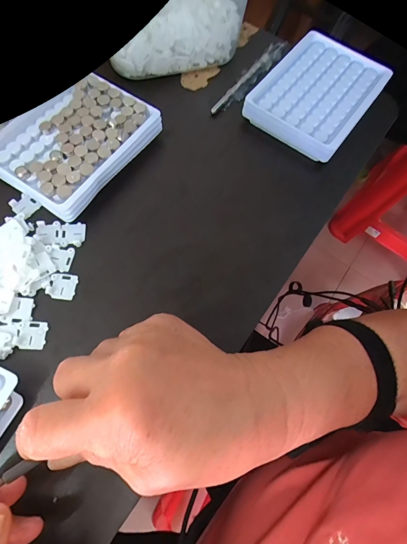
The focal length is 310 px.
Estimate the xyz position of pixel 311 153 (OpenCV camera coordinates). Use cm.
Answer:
(10.1, -11.1, 29.2)

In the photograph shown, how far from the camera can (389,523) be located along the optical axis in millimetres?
170

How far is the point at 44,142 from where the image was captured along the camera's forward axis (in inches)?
10.78

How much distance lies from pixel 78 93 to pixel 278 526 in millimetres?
392

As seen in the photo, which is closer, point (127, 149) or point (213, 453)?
point (213, 453)

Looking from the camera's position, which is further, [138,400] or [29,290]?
[29,290]

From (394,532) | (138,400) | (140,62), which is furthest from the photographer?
(140,62)

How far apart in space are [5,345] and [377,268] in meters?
1.13

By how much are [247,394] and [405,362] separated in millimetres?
136

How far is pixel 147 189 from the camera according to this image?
0.954 feet

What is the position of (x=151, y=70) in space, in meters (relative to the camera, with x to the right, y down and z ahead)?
(-0.054, -0.208, 0.325)

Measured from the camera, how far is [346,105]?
298 millimetres

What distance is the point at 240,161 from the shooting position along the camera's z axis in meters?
0.30

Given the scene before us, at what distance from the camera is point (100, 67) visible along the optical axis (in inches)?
12.99

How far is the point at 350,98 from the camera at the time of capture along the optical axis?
30.2 centimetres

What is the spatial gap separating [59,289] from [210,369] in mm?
149

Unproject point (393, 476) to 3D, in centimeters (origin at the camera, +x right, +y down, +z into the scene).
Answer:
(11.6, 12.5, 19.1)

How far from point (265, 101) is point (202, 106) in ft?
0.22

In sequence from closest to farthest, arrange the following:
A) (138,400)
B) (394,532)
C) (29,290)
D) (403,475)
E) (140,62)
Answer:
1. (138,400)
2. (394,532)
3. (403,475)
4. (29,290)
5. (140,62)

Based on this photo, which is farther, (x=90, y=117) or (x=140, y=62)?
(x=140, y=62)

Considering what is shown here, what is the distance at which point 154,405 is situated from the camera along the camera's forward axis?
132 mm

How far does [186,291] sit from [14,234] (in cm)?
14.6

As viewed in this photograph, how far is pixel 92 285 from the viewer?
0.825 feet
